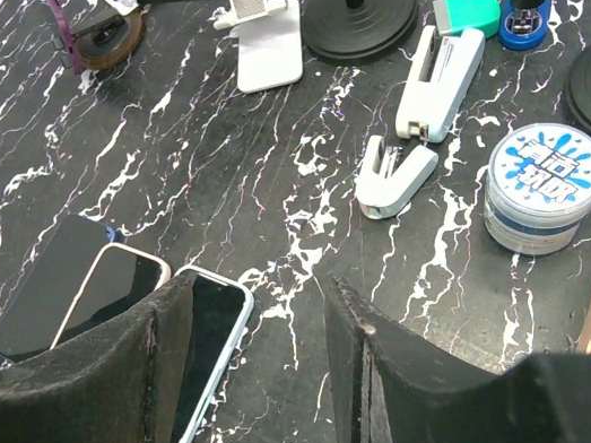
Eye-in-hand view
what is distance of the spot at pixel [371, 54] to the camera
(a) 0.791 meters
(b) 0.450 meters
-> b
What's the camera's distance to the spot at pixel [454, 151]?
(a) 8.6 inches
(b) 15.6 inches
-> b
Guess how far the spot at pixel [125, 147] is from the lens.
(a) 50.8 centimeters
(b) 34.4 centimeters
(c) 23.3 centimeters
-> a
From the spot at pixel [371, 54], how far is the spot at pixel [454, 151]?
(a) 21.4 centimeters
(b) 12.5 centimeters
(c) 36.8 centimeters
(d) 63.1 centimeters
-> b
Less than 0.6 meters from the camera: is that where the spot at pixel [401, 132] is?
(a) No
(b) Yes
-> b
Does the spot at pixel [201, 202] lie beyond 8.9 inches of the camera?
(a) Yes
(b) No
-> a
